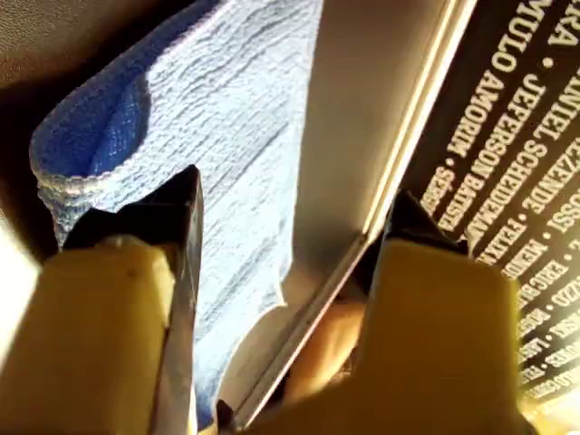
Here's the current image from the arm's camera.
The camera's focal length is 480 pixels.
how about the spot at pixel column 327, row 297, is it farther than 0.33 m from the camera
1) Yes
2) No
Answer: 1
